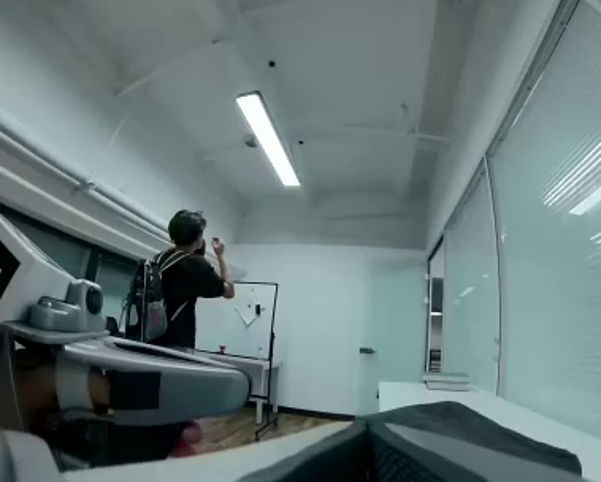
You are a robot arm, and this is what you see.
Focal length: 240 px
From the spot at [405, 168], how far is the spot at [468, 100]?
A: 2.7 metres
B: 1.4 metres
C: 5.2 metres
B
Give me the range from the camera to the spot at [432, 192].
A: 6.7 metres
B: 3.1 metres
B
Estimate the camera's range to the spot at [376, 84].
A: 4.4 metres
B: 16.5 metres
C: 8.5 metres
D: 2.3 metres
D
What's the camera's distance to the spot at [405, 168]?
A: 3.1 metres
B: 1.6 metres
A
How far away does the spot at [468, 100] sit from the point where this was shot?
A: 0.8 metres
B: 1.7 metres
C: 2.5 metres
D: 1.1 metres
B
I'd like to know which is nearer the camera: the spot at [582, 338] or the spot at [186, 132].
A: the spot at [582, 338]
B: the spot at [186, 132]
A
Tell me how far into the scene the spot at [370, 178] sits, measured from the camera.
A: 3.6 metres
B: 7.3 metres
A
